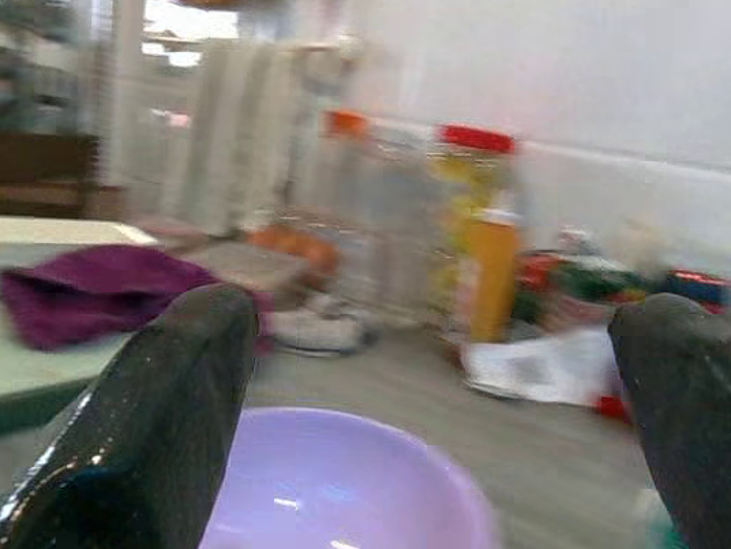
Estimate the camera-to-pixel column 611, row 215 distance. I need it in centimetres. 63.7cm
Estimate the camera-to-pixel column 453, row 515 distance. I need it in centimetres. 22.6cm
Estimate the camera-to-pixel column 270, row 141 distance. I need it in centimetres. 95.6cm
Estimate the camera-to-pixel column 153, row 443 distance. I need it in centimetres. 6.1cm
